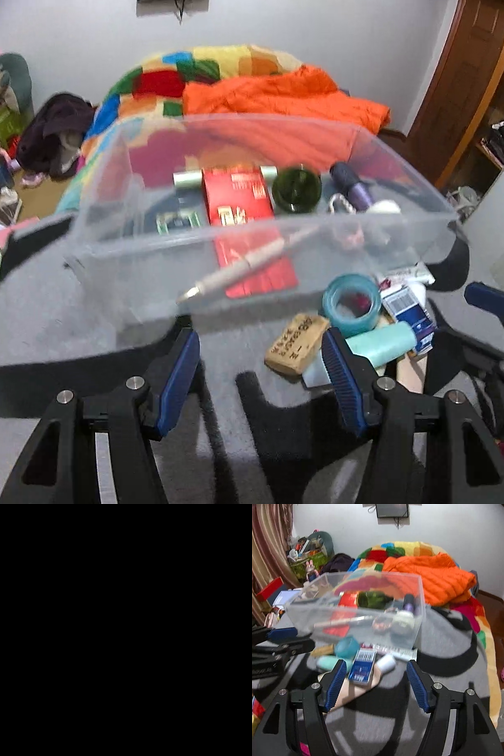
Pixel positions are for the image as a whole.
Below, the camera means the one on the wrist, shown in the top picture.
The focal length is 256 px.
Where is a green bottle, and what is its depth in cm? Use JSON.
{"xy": [297, 191], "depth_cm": 20.5}
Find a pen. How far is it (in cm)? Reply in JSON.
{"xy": [244, 266], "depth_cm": 13.4}
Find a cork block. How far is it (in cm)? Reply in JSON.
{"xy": [297, 345], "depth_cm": 13.9}
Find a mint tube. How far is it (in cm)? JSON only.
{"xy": [378, 342], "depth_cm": 13.3}
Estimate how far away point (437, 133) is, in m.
1.59
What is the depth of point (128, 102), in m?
0.52
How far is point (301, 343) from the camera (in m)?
0.14
